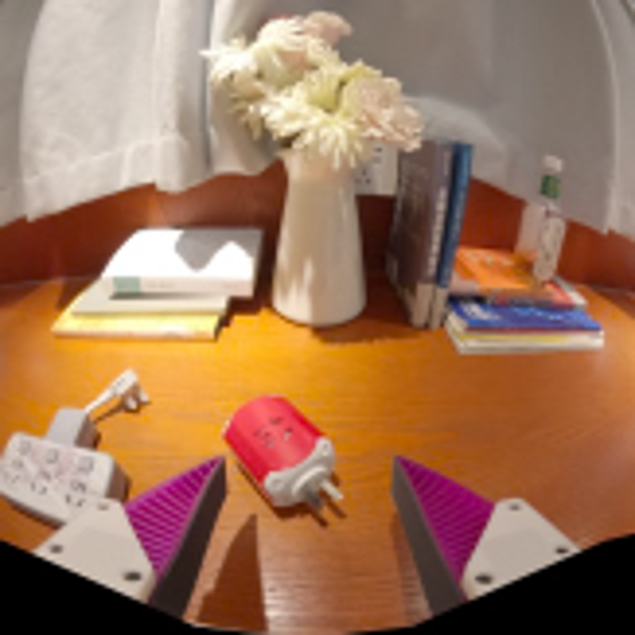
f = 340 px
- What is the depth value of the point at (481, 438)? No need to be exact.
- 287 millimeters.
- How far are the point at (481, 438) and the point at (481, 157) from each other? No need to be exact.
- 432 millimeters.
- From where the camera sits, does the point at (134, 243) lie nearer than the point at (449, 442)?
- No.
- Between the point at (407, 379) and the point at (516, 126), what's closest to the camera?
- The point at (407, 379).
